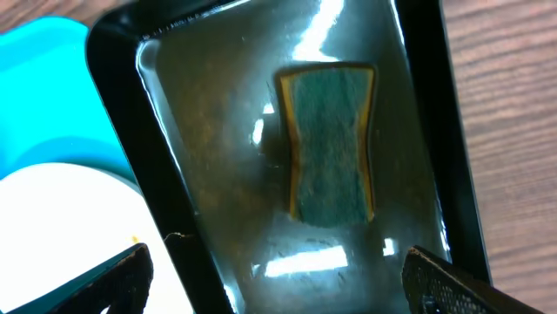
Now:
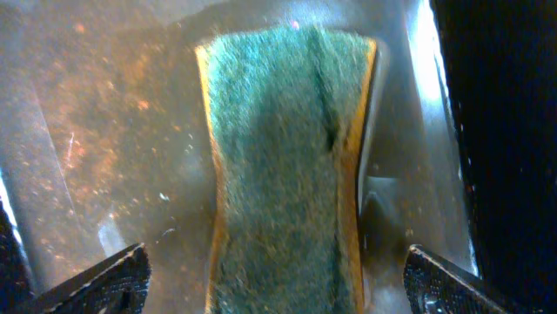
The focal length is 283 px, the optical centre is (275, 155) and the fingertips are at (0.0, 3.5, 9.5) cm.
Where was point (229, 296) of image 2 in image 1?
[304, 198]
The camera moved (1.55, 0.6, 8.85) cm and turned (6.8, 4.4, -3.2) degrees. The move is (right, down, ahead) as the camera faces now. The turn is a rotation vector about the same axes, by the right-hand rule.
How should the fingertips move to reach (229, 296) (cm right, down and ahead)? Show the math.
Same point in image 1: (304, 198)
Lens distortion: small
Corrected for the turn = (304, 198) rotated by (-6.8, -4.4, 3.2) degrees = (279, 234)
Disparity in y = 234 - 296 = -62 px
Pixels from centre = 234 - 155 = 79 px
Depth = (focal length · move down - pixels from centre · move ahead) / disparity = (283 · 0.6 - 79 · 8.85) / (-62) = (169.8 - 699.15) / (-62) = -529.35 / (-62) = 8.5 cm
Right of the camera = (x - centre x) · depth / focal length = (229 - 275) · 8.5 / 283 = -1.4 cm
Down from the camera = (y - centre y) · depth / focal length = (296 - 155) · 8.5 / 283 = 4.2 cm
From the fingertips = (right, down, depth) - fingertips = (-1.4, 4.2, 8.5) - (0.0, 3.5, 9.5) = (-1.4, 0.7, -1.0) cm
Between the fingers? yes
